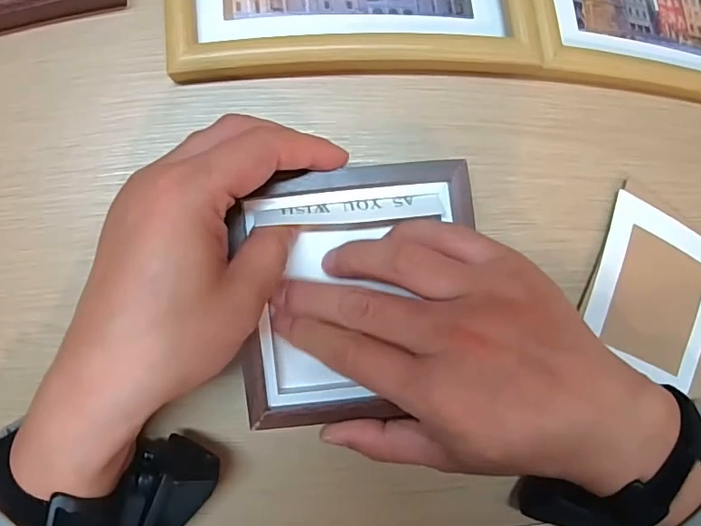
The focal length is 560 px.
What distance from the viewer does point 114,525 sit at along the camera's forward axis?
23.1cm

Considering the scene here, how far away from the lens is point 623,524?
240mm

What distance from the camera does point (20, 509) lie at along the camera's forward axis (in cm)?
19.7

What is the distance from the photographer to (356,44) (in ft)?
0.88

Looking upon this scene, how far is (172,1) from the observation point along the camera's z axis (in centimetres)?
25.7

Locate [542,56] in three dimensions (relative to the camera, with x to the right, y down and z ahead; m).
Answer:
(0.108, -0.111, 0.276)

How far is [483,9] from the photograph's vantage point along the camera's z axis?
0.29 m

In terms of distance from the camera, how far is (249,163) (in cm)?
21.5

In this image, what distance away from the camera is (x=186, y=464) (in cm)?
23.7

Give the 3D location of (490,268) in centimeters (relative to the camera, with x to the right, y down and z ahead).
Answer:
(6.1, 0.1, 23.5)

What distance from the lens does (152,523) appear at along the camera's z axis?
23.6 cm

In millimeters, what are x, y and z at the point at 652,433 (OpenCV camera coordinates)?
(146, 72, 225)
